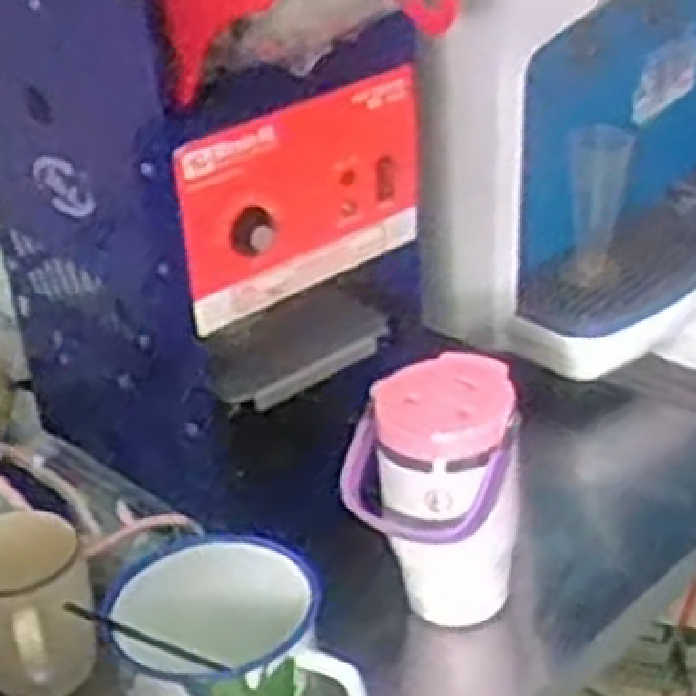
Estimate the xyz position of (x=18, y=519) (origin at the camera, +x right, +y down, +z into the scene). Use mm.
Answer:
(-213, 111, 914)

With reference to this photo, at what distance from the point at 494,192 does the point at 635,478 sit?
25.6 cm

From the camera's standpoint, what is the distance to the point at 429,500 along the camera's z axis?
2.924ft

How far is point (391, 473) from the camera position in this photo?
0.911 meters

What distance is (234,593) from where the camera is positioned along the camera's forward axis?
33.83 inches

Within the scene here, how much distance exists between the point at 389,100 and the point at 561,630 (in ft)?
1.289

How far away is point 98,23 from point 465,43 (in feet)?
0.851

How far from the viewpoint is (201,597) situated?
856mm

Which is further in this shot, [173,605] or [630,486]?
[630,486]

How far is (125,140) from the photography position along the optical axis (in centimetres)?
93.0

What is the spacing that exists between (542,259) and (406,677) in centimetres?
37.9

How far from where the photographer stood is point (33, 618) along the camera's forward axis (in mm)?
851

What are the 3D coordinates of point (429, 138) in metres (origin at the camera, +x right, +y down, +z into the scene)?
(0.058, -0.146, 0.997)

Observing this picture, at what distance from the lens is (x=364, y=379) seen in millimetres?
1014

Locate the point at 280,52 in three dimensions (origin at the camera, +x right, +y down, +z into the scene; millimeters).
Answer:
(-38, -167, 824)

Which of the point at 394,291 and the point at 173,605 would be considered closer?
the point at 173,605

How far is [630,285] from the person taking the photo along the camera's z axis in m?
1.209

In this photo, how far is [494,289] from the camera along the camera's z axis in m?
1.126

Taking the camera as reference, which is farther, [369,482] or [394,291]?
[394,291]

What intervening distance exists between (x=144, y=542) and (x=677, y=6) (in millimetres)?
586

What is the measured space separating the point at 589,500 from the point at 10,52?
1.745ft
